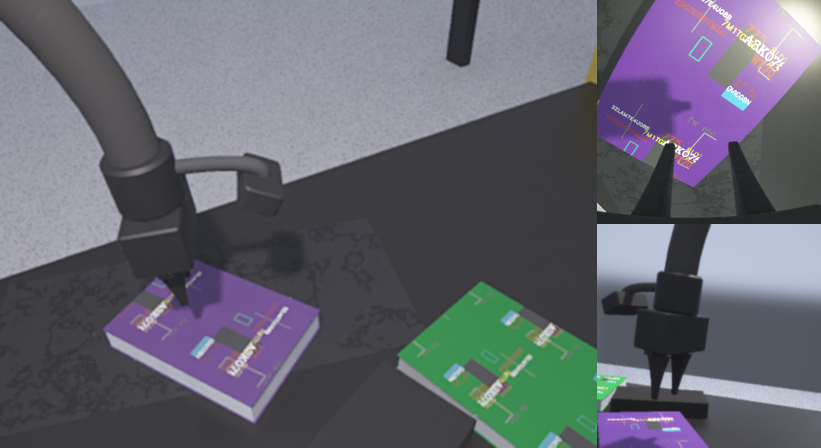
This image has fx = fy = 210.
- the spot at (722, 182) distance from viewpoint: 0.274 m
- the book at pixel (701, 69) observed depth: 0.168 m
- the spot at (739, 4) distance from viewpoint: 0.145 m
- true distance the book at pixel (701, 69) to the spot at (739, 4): 0.061 m
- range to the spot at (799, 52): 0.165 m
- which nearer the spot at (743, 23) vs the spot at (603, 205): the spot at (743, 23)
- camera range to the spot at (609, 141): 0.198 m
